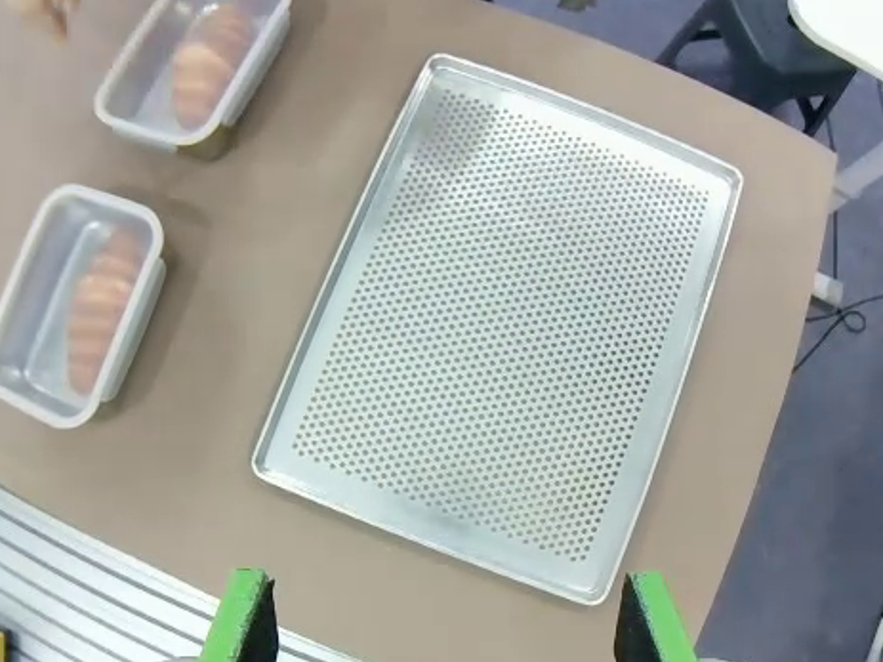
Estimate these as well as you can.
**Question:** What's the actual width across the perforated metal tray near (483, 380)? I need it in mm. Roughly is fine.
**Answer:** 307 mm.

